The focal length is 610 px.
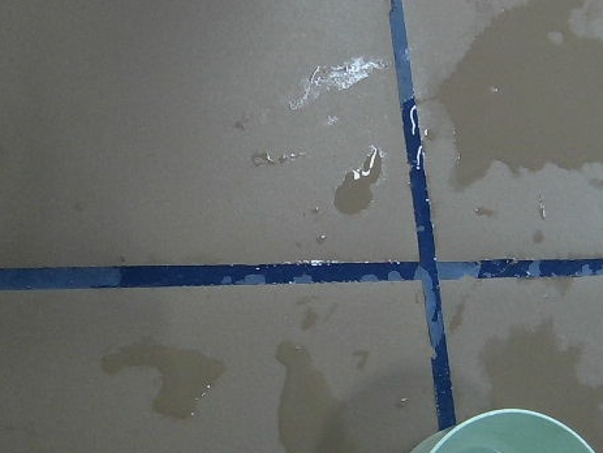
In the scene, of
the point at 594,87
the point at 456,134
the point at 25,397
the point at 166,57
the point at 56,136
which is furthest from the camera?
the point at 594,87

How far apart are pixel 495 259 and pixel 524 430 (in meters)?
0.095

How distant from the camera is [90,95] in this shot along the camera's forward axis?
297mm

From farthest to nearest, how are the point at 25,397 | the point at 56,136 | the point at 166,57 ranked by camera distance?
the point at 166,57 → the point at 56,136 → the point at 25,397

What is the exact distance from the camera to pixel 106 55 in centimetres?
30.4

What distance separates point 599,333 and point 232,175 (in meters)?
0.230

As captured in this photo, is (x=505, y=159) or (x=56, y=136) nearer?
(x=56, y=136)

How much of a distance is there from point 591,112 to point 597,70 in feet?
0.106

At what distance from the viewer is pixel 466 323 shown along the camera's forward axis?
1.070ft

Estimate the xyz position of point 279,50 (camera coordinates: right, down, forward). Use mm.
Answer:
(-12, -97, 332)

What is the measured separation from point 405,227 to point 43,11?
0.702 ft

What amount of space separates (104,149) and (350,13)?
161 millimetres

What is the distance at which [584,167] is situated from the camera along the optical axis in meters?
0.373

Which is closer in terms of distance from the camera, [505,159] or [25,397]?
[25,397]

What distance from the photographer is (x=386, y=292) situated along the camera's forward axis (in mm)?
317

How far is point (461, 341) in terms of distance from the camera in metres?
0.322

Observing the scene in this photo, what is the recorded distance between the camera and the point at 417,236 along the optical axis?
330 mm

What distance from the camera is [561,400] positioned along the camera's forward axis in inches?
13.03

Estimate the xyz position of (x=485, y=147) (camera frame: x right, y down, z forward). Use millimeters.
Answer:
(109, -47, 356)

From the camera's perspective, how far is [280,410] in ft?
0.946

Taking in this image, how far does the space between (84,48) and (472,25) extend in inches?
9.00

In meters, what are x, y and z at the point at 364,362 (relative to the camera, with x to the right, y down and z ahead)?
(0.032, 0.069, 0.305)
